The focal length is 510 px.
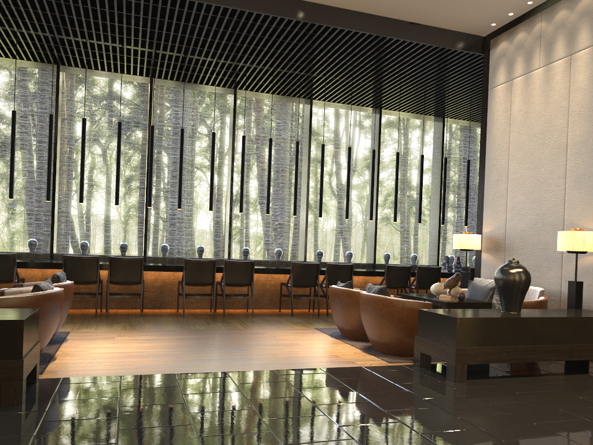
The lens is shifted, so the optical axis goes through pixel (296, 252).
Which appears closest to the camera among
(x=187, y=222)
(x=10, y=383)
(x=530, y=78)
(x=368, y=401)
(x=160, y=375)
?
(x=10, y=383)

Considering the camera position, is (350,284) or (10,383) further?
(350,284)

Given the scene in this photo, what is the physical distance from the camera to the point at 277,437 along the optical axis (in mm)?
2740

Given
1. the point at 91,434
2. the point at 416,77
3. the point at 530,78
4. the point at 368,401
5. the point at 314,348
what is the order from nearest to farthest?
the point at 91,434, the point at 368,401, the point at 314,348, the point at 530,78, the point at 416,77

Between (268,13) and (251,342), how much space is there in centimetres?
404

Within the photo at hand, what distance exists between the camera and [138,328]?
6.10 meters

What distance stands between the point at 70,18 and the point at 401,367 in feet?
21.6

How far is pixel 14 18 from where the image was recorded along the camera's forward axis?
6965mm

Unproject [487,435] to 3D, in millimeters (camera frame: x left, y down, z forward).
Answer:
(-1084, 1033, 2903)

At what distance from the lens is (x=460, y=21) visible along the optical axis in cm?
693

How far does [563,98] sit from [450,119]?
5103 mm

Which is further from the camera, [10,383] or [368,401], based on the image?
[368,401]

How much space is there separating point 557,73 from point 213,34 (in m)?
4.74

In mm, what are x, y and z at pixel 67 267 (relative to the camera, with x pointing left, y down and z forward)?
(3068, 194, 6866)

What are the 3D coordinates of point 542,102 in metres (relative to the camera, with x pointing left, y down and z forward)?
(-3.03, -1.85, 6.31)

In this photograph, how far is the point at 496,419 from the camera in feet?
10.5

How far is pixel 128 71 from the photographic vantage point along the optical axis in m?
8.88

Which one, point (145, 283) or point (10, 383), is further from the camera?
point (145, 283)

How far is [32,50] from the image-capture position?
319 inches

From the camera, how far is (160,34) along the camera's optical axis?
772 cm

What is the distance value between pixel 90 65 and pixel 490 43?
253 inches

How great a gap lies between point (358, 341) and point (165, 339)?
212cm

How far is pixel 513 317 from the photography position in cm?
428
